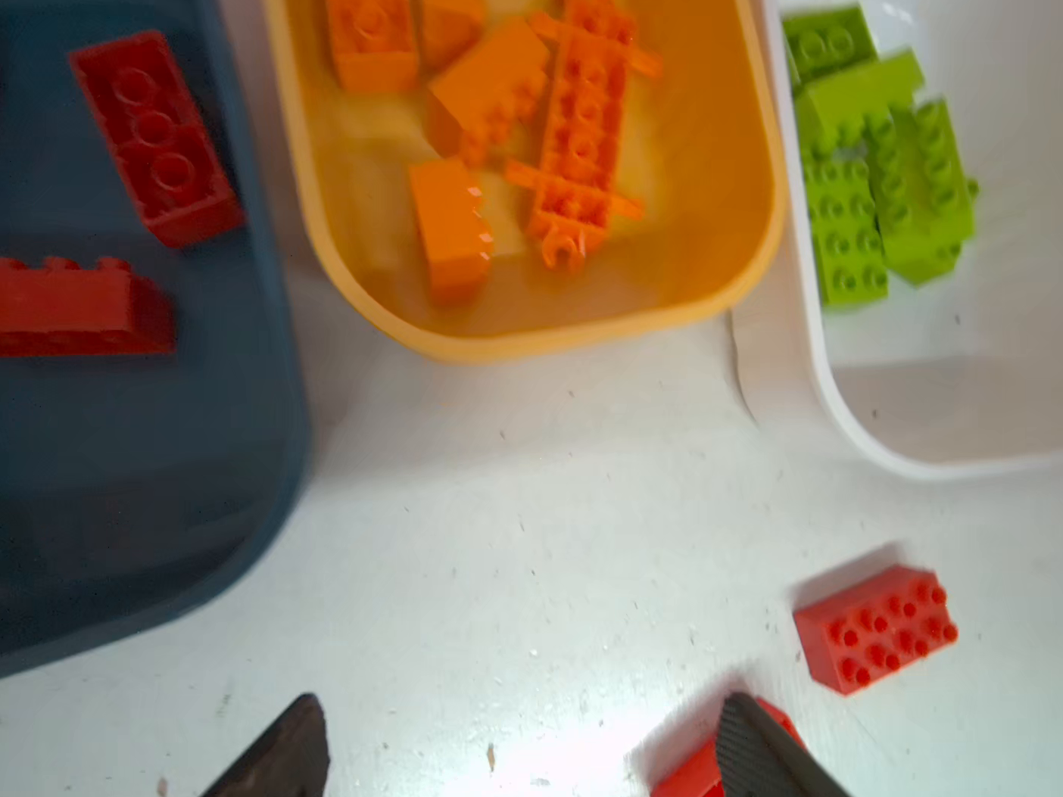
Input: Could you tell me the width of the red lego @ [126, 72]?
Output: roughly 0.033 meters
Input: Not the pixel distance, the real one: how far is the red lego @ [126, 72] from the lime green brick @ [843, 107]?
Output: roughly 0.289 meters
Input: How far away from the viewer does the red lego @ [126, 72] sit?
Output: roughly 0.184 meters
Input: Please tell me the depth of the lime green brick @ [843, 107] as seen from the camera.
Output: roughly 0.226 meters
